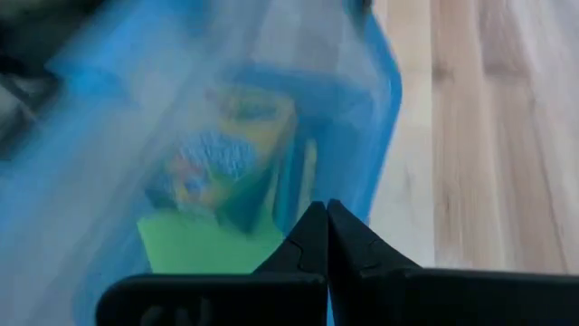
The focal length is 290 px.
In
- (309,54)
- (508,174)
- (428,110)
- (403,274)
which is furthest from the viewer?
(309,54)

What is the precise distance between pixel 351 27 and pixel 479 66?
0.407ft

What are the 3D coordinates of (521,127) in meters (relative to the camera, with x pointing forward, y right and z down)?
(0.225, 0.176, -0.029)

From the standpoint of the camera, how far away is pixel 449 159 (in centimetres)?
22.1

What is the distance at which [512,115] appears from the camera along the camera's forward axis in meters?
0.231

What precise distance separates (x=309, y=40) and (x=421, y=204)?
0.190 meters

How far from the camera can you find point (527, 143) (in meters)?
0.219

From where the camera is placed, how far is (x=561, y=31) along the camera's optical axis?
10.32 inches

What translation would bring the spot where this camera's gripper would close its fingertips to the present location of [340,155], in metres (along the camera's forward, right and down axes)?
(0.124, 0.027, -0.026)

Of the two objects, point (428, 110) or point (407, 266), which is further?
point (428, 110)

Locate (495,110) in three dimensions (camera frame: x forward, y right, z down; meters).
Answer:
(0.235, 0.162, -0.043)

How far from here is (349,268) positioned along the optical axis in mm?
67

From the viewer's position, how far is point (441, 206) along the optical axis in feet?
0.675

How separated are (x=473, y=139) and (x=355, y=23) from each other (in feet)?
0.533

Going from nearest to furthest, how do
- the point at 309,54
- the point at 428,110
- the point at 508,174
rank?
the point at 508,174
the point at 428,110
the point at 309,54

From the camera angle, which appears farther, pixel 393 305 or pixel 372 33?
pixel 372 33

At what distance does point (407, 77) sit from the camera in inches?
10.28

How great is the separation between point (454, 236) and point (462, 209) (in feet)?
0.068

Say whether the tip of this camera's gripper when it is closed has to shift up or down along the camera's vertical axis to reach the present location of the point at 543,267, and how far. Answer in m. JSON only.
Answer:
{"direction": "down", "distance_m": 0.045}

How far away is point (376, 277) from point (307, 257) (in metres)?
0.015

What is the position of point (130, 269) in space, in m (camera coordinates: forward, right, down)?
(0.210, -0.116, 0.075)

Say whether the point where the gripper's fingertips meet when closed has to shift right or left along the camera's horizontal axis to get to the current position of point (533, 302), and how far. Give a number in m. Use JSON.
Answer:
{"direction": "right", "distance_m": 0.019}

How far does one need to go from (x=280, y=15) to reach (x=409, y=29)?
5.29 inches

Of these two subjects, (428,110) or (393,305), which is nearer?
(393,305)

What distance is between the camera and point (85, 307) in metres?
0.202

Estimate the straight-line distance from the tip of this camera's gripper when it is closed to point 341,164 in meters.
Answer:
0.125

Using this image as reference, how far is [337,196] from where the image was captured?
21.6 centimetres
